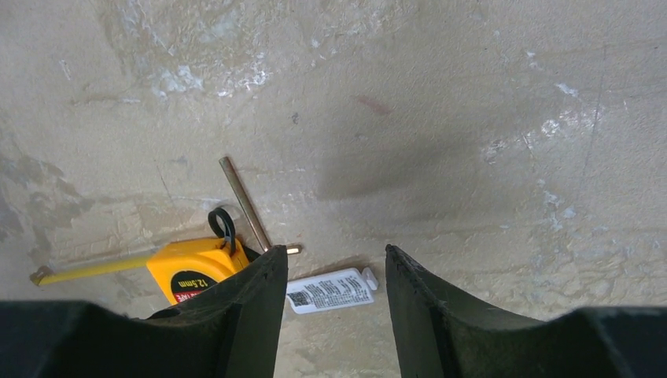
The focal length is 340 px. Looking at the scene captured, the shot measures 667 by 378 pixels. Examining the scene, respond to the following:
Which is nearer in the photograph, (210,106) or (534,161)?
(534,161)

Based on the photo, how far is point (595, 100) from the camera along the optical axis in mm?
125

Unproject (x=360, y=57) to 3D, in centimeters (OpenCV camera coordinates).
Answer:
(0.8, -5.5, 13.7)

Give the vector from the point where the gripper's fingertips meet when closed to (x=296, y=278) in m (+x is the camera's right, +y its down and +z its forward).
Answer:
(-0.023, 0.023, 0.050)

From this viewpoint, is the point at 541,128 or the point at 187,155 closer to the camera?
the point at 541,128

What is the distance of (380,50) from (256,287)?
0.328 feet

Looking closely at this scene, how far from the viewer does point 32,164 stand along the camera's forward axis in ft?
0.679

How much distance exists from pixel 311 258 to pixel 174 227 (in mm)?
85

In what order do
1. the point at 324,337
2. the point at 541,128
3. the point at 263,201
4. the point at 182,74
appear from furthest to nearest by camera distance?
the point at 324,337
the point at 263,201
the point at 182,74
the point at 541,128

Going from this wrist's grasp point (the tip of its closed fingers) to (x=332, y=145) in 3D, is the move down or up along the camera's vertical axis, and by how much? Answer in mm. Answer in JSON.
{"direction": "up", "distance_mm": 48}

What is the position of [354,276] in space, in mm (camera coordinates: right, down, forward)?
(8, 43, 178)

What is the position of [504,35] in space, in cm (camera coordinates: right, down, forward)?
(6.0, -5.7, 12.3)

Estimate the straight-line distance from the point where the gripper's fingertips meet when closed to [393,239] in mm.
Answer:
37

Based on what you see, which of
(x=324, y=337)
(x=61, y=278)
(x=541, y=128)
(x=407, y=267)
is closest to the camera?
(x=407, y=267)

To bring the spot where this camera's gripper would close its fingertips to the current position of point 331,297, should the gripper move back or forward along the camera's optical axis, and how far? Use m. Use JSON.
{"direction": "forward", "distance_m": 0.043}

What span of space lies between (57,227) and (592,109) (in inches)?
12.13

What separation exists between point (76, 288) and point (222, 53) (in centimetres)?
22.4

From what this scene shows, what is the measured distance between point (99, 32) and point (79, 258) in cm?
16.1

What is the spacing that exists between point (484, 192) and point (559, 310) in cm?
7.6

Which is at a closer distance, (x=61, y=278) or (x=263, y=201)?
(x=263, y=201)

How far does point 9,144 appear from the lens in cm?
20.4

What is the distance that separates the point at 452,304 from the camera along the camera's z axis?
81mm

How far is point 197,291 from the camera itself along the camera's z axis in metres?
0.193

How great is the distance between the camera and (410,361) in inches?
3.71

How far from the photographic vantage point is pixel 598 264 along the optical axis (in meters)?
0.153

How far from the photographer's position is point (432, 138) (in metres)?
0.145

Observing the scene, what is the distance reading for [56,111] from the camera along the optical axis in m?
0.185
